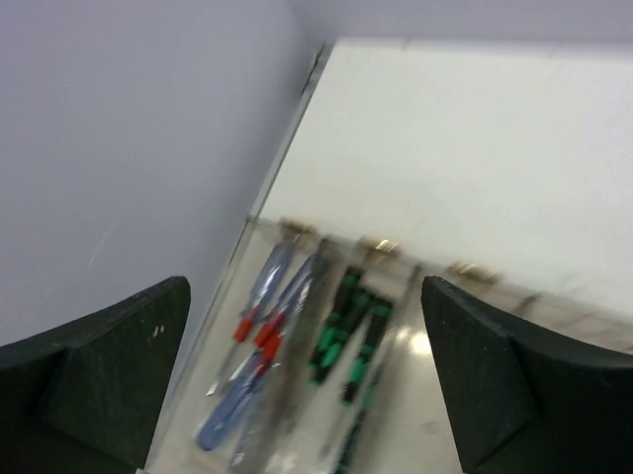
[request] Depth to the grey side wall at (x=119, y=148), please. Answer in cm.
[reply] 31.6cm
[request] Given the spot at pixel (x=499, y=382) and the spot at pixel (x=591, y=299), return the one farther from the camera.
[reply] the spot at pixel (x=591, y=299)
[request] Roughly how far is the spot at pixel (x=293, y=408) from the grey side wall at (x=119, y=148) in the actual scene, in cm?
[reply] 27.1cm
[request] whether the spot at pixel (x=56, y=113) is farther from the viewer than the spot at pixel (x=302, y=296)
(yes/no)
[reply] no
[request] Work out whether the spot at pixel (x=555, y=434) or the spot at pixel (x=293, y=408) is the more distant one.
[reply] the spot at pixel (x=293, y=408)
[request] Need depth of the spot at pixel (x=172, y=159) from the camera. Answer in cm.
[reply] 36.6cm
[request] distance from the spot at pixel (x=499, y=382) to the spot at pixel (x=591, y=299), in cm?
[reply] 29.8cm
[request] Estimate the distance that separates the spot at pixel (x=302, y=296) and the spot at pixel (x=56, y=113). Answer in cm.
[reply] 24.7cm
